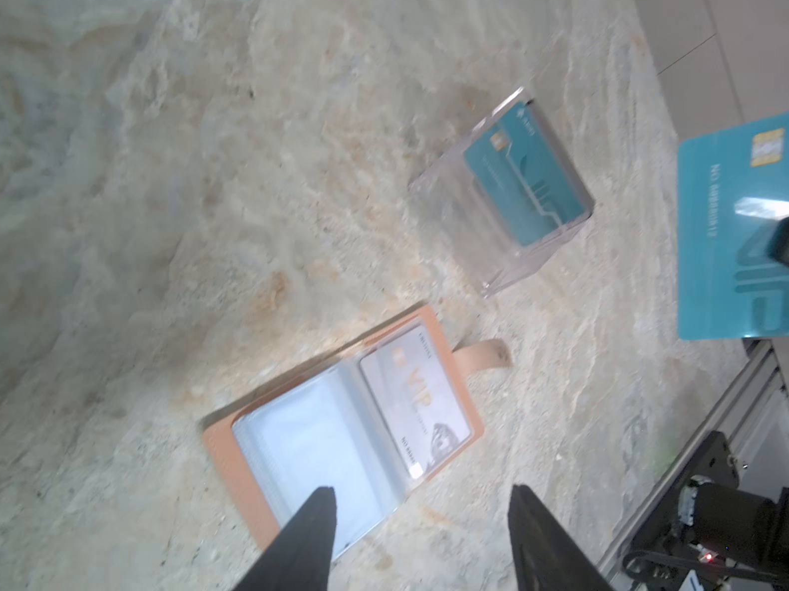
1. In the wrist camera's image, what's the vertical gap between the light blue card at (x=773, y=168) and the gripper's pointing direction? (in inches)
You need 2.9 inches up.
2. What is the fingertip distance to the pale plastic VIP credit card at (x=404, y=371)? (in inches)
I'd put it at 5.4 inches.
3. With 8 inches more along my pointing direction, would I still be short of the light blue card at (x=773, y=168)?
No.
